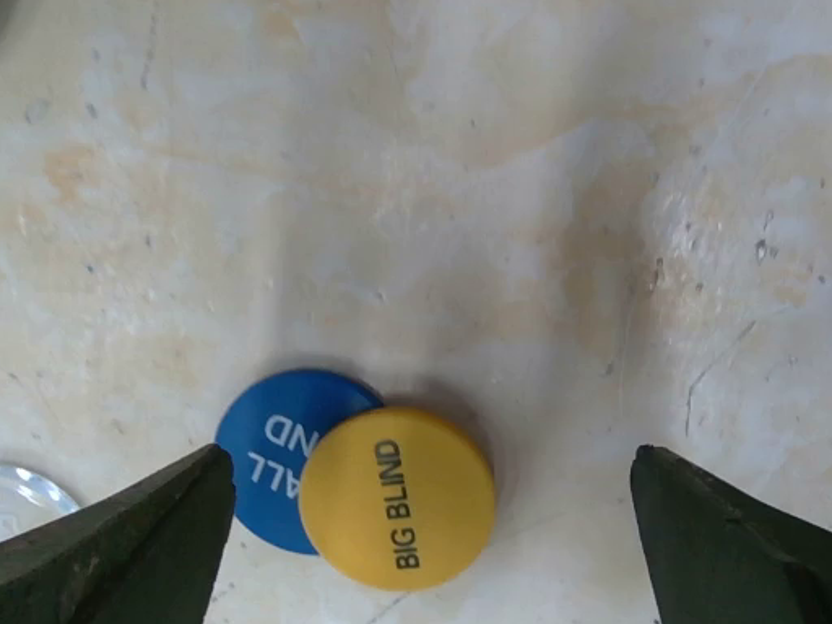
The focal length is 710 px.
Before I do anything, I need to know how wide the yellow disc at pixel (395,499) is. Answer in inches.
1.9 in
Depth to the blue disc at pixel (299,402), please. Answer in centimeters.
16.9 cm
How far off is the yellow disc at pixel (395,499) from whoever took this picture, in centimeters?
17.0 cm
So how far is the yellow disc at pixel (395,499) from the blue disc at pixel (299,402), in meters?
0.033 m
